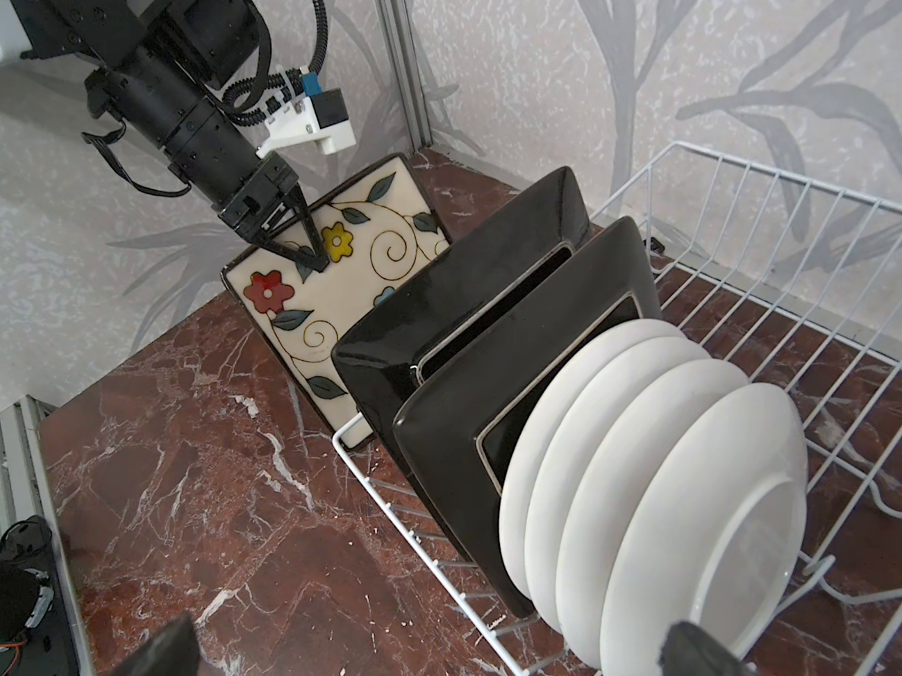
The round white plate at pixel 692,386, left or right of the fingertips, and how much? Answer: Right: 15.3 cm
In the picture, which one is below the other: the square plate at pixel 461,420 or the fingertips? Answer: The fingertips
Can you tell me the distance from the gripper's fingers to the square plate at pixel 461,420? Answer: 16.6 cm
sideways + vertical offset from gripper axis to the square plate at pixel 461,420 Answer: Right: 2.3 cm, down: 4.9 cm
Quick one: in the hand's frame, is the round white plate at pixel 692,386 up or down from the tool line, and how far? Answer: Down: 3.5 cm
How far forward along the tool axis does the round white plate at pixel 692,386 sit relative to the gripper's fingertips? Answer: 16.7 cm
